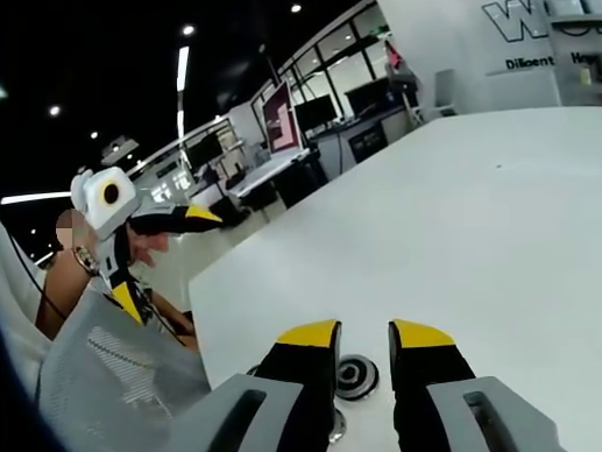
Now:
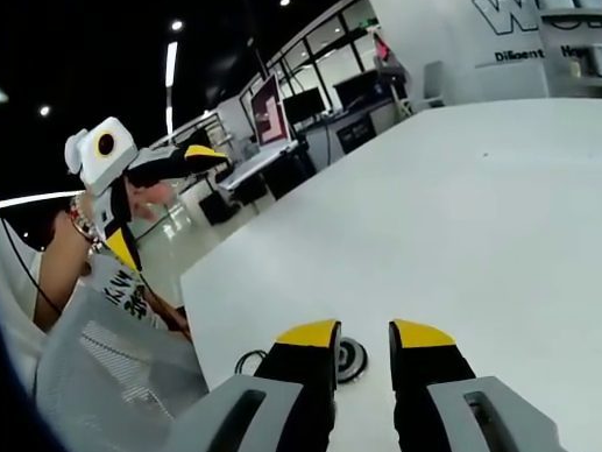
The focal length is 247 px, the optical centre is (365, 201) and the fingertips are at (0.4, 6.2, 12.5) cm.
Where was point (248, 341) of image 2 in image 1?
[256, 352]
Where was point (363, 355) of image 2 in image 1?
[375, 373]
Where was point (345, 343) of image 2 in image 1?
[356, 360]
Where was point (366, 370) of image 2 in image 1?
[377, 387]
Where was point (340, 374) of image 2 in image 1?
[351, 391]
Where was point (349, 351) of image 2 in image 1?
[361, 369]
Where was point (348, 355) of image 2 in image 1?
[360, 373]
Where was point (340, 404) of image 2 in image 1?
[349, 419]
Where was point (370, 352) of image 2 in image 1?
[380, 367]
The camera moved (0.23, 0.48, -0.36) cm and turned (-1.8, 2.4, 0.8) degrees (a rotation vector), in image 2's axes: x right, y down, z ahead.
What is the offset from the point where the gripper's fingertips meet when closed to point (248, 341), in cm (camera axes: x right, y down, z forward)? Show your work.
Match in image 1: (256, 352)
Lens distortion: too large to triangulate
Depth by eye ≈ 23.4 cm
Right of the camera ≈ -13.9 cm
Down from the camera ≈ 16.6 cm
From the fingertips = (right, down, depth) − fingertips = (-13.9, 16.6, 23.4) − (0.4, 6.2, 12.5) = (-14.3, 10.4, 10.9) cm
Between the fingers? no
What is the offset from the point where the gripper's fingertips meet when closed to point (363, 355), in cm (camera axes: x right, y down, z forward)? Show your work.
Match in image 1: (375, 373)
Lens distortion: too large to triangulate
Depth by eye ≈ 17.4 cm
Right of the camera ≈ -0.1 cm
Down from the camera ≈ 12.7 cm
From the fingertips = (right, down, depth) − fingertips = (-0.1, 12.7, 17.4) − (0.4, 6.2, 12.5) = (-0.5, 6.5, 4.9) cm
Between the fingers? no
